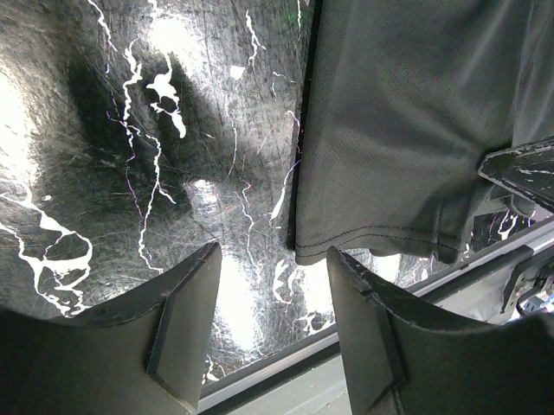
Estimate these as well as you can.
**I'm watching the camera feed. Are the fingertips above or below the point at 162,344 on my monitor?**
above

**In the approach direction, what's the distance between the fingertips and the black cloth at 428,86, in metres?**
0.080 metres

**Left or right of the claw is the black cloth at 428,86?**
right

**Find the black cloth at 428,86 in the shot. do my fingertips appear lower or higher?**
lower

